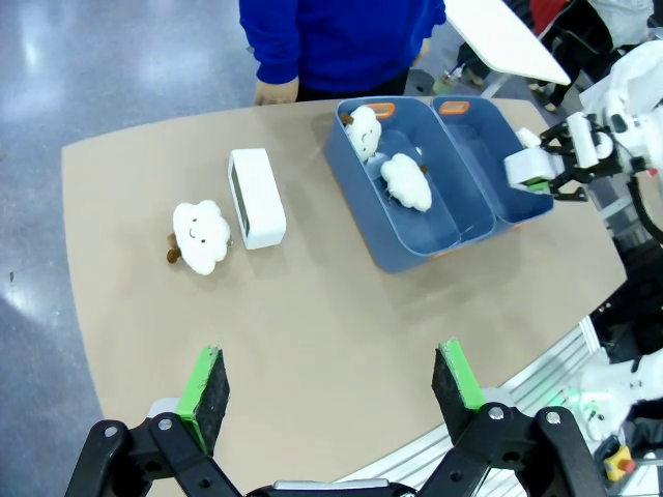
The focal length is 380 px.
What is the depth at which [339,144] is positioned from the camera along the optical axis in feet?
1.837

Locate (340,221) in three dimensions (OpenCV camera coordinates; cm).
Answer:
(1.4, -5.1, 58.3)

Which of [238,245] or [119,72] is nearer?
[238,245]

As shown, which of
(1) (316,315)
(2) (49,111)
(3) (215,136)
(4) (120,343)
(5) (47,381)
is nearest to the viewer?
(4) (120,343)

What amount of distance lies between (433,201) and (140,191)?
48.9 cm

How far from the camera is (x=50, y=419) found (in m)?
0.961

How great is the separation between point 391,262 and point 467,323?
0.179 m

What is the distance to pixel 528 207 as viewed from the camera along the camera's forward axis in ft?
2.309

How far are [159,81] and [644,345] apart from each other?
3.369 meters

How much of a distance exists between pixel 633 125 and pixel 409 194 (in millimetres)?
378

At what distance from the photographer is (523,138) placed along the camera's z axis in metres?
0.799

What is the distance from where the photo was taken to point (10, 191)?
3.870ft

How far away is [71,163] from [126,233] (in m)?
0.165

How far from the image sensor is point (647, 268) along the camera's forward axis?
1.398 m

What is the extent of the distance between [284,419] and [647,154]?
0.627 metres

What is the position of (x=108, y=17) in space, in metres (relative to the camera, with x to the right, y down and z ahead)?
(-1.385, -1.473, 1.698)

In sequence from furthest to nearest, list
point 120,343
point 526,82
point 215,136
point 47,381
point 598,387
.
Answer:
point 526,82 → point 47,381 → point 598,387 → point 215,136 → point 120,343

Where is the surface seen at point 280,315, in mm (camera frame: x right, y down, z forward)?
(-69, 82, 498)

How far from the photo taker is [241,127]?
59.3cm

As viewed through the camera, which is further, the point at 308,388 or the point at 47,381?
the point at 47,381

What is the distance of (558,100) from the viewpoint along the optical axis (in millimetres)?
2613

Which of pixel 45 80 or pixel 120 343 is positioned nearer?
pixel 120 343

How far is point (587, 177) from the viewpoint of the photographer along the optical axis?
48.1cm
